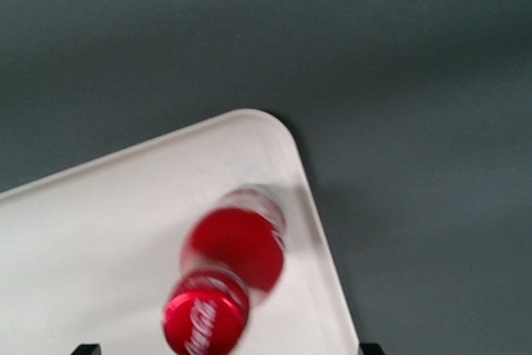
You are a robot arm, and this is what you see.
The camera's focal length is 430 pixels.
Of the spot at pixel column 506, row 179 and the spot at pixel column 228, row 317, the spot at pixel column 506, row 179 is lower.
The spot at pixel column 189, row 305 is 15.6 centimetres above the table.
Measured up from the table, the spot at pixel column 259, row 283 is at 10.9 centimetres.
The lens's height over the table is 31.3 centimetres.
